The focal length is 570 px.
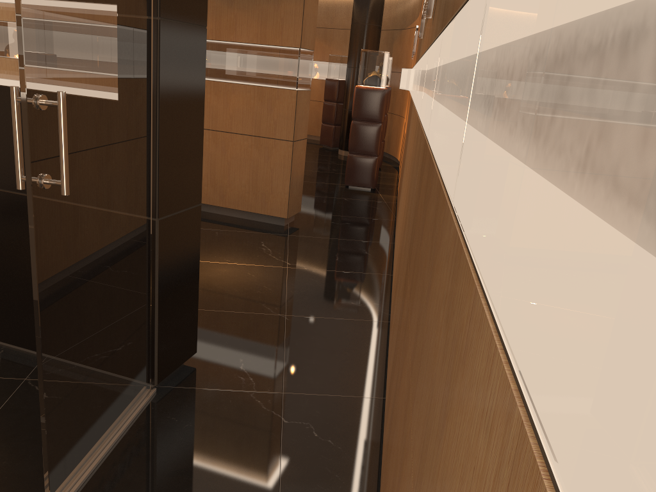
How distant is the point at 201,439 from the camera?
2614 mm

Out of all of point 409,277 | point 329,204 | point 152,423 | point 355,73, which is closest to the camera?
point 409,277

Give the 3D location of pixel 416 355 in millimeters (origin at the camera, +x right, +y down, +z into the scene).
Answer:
(216, 269, 1393)

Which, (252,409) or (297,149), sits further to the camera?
(297,149)

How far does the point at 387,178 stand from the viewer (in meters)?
9.77

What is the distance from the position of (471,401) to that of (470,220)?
0.30 metres

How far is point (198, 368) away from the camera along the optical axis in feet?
10.5

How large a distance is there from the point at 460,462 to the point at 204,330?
10.4 feet

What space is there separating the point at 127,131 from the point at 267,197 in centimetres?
386

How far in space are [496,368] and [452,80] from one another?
108 centimetres

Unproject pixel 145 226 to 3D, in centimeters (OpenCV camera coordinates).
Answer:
(-83, -9, 259)

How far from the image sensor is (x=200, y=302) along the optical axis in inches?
160

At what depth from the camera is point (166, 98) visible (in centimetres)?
254

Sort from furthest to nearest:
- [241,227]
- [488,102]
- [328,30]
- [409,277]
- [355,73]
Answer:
[328,30], [355,73], [241,227], [409,277], [488,102]

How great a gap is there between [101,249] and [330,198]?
18.7ft

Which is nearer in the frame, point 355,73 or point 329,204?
point 329,204

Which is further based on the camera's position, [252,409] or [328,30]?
[328,30]

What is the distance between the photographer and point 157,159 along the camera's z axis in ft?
8.43

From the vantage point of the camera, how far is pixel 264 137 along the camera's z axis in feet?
19.6

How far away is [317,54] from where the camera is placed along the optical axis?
13482mm

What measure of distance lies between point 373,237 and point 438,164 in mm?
4587

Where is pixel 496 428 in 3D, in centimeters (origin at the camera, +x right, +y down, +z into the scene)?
(14, 15, 48)

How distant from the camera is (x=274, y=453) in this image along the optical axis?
8.43 feet
